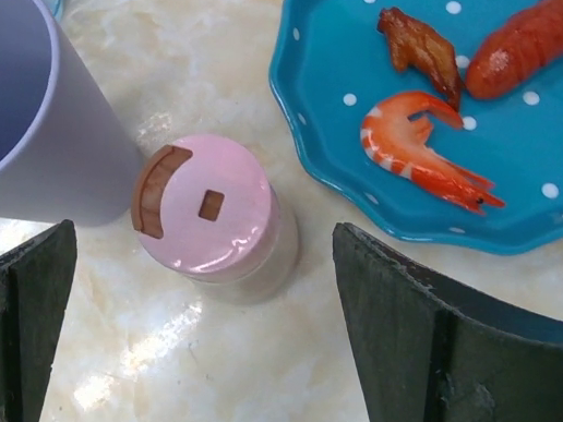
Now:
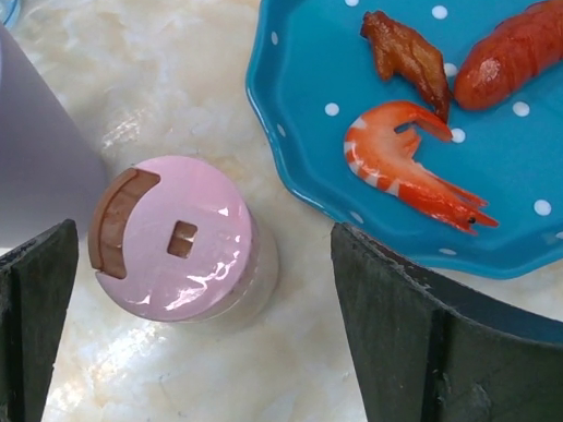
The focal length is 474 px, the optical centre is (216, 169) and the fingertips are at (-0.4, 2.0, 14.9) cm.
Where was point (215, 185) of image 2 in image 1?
[240, 160]
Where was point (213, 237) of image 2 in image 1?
[238, 203]
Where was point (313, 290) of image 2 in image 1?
[331, 266]
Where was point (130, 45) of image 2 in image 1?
[163, 42]
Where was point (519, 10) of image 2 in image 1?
[530, 4]
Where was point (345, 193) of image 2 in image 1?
[361, 177]
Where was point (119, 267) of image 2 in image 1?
[157, 229]
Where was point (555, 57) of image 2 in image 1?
out of view
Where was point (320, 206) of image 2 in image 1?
[338, 188]
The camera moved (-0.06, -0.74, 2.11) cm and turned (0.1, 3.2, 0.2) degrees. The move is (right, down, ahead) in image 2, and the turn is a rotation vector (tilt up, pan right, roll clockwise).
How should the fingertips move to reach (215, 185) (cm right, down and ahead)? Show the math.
In image 1: (240, 160)
Lens distortion: small
Corrected for the turn = (240, 160) rotated by (-0.1, -3.2, -0.2) degrees = (213, 161)
Disparity in y = 161 − 185 = -24 px
Pixels from centre = 161 − 169 = -8 px
Depth = (focal length × move down − pixels from centre × move ahead) ÷ disparity = (474 × (-0.74) − (-8) × 2.11) ÷ (-24) = (-350.76 − (-16.88)) ÷ (-24) = -333.88 ÷ (-24) = 13.9 cm
Right of the camera = (x − centre x) × depth ÷ focal length = (215 − 216) × 13.9 ÷ 474 = 0.0 cm
Down from the camera = (y − centre y) × depth ÷ focal length = (185 − 169) × 13.9 ÷ 474 = 0.5 cm
Offset = (right, down, depth) − fingertips = (0.0, 0.5, 13.9) − (-0.4, 2.0, 14.9) = (0.4, -1.5, -1.0) cm
Between the fingers? maybe
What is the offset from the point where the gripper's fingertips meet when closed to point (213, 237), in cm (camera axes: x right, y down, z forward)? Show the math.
In image 1: (238, 203)
Lens distortion: small
Corrected for the turn = (238, 203) rotated by (-0.1, -3.2, -0.2) degrees = (212, 204)
Disparity in y = 204 − 237 = -33 px
Pixels from centre = 204 − 169 = 35 px
Depth = (focal length × move down − pixels from centre × move ahead) ÷ disparity = (474 × (-0.74) − 35 × 2.11) ÷ (-33) = (-350.76 − 73.85) ÷ (-33) = -424.61 ÷ (-33) = 12.9 cm
Right of the camera = (x − centre x) × depth ÷ focal length = (213 − 216) × 12.9 ÷ 474 = -0.1 cm
Down from the camera = (y − centre y) × depth ÷ focal length = (237 − 169) × 12.9 ÷ 474 = 1.9 cm
Offset = (right, down, depth) − fingertips = (-0.1, 1.9, 12.9) − (-0.4, 2.0, 14.9) = (0.3, -0.1, -2.0) cm
Between the fingers? maybe
